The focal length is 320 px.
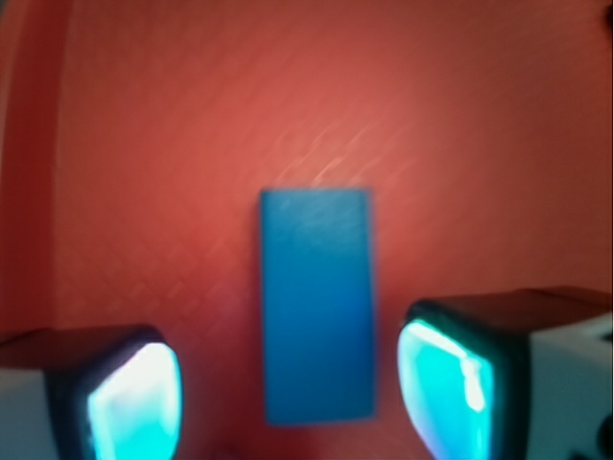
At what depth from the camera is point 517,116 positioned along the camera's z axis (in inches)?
4.29

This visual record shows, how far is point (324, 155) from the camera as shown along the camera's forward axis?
4.08 inches

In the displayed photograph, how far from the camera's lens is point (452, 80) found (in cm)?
10.7

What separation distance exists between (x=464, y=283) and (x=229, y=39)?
114 millimetres

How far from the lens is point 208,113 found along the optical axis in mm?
101

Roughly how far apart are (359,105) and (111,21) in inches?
3.47

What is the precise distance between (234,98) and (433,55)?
0.07 m

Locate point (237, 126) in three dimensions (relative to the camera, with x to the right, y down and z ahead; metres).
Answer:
(-0.018, -0.035, 0.102)

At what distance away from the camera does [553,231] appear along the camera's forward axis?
10.9 centimetres

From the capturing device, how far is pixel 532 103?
11.0 cm

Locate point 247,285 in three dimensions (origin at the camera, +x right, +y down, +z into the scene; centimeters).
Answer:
(-1.4, 1.6, 10.0)

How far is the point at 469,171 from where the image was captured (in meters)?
0.11

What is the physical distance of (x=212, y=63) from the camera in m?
0.10

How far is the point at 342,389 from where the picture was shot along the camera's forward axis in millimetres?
88

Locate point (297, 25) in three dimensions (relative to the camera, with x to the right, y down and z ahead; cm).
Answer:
(0.2, -7.1, 10.4)

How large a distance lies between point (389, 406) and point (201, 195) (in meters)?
0.09

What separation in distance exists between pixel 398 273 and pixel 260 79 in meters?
0.08
